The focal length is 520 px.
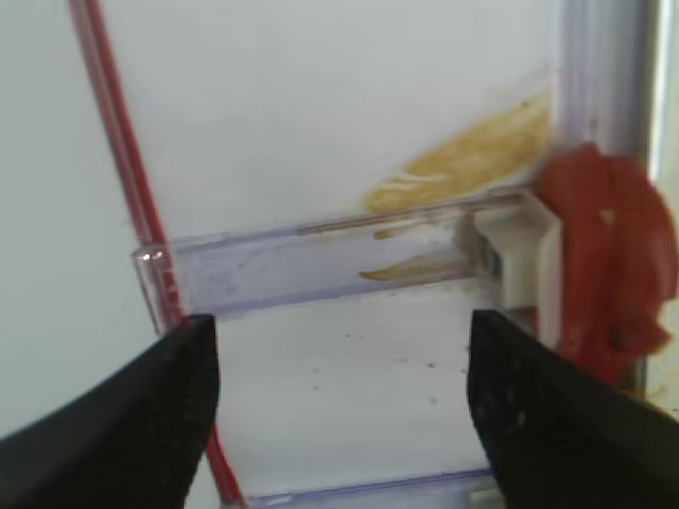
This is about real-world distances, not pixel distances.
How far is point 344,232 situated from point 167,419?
128mm

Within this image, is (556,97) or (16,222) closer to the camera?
(556,97)

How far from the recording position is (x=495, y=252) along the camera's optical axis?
172 mm

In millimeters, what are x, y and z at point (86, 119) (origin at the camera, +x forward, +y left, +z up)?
(197, 96, 42)

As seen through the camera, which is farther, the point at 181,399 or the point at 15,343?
the point at 15,343

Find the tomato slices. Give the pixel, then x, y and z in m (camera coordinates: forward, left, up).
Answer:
(599, 266), at (0.155, -0.077, -0.011)

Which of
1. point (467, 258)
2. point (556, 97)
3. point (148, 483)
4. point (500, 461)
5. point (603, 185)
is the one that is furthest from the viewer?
point (467, 258)

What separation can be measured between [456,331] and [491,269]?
53 mm

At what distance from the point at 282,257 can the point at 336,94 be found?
0.226 feet

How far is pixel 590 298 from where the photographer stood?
6.27 inches

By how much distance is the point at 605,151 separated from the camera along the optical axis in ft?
0.64

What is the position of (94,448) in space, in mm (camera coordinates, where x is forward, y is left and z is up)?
(66, 31, -28)

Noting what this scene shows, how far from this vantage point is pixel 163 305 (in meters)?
0.22

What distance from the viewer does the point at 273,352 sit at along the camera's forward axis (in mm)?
231

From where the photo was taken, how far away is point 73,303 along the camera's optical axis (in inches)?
8.89

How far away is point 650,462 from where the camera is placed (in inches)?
2.36

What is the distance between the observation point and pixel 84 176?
205 mm

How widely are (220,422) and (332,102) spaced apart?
15.7 cm
